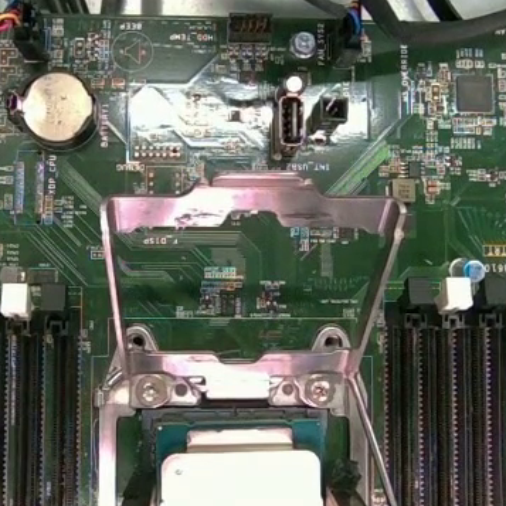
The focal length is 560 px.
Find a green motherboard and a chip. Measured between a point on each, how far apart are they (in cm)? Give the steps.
Green motherboard: at (450, 129), depth ~ 16.7 cm
Chip: at (472, 87), depth ~ 16.8 cm
Offset in the image plane ~ 1.5 cm
Depth offset = 16.8 - 16.7 = 0.1 cm
Distance = sqrt(offset in the image plane**2 + depth offset**2) = sqrt(1.5**2 + 0.1**2) = 1.5 cm
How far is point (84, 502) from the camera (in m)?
0.156
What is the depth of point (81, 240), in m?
0.162
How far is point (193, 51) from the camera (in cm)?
16.6
